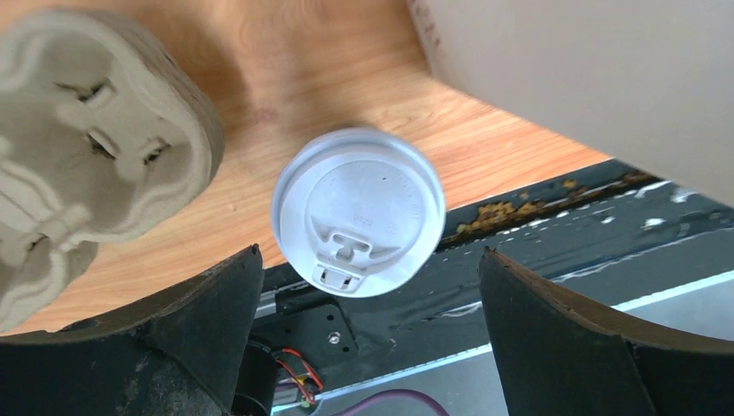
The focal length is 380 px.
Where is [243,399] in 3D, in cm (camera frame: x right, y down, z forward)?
(-9.9, 14.2, 28.1)

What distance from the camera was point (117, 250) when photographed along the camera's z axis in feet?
0.96

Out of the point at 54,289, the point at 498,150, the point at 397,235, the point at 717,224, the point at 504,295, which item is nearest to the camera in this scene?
the point at 504,295

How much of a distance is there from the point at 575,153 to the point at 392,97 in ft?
0.49

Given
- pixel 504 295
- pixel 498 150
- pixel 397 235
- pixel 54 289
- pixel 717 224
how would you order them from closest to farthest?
pixel 504 295 < pixel 397 235 < pixel 54 289 < pixel 498 150 < pixel 717 224

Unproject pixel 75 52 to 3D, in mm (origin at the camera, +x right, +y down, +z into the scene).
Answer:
(-144, -77, 179)

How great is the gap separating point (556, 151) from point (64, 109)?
0.33 metres

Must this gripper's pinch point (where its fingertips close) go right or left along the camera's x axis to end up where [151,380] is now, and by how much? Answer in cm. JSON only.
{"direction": "left", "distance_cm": 4.3}

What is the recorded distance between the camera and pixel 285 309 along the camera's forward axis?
327 millimetres

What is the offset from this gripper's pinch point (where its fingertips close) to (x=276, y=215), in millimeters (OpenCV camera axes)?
(-47, -16, 35)

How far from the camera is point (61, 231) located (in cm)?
20.8

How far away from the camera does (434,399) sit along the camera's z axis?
0.39 m

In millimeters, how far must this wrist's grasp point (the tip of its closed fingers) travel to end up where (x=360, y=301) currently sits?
193

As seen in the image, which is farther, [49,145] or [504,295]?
[49,145]

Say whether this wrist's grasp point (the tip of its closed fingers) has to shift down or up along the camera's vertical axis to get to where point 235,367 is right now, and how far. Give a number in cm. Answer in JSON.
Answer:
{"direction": "down", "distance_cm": 3.3}

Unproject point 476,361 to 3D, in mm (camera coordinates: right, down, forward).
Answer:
(102, 150, 372)

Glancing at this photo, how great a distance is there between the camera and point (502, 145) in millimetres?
281

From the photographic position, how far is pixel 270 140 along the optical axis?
0.871 feet

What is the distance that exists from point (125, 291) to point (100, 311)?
3.2 cm

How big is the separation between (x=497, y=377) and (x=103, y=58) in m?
0.41

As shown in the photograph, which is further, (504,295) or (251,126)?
(251,126)

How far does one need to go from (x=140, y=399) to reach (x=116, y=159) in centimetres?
20.8

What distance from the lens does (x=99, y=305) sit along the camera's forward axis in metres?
0.31

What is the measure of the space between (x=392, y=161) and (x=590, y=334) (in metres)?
0.11

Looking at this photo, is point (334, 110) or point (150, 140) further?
point (334, 110)

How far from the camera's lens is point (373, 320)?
13.37 inches

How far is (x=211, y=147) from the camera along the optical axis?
0.643 feet
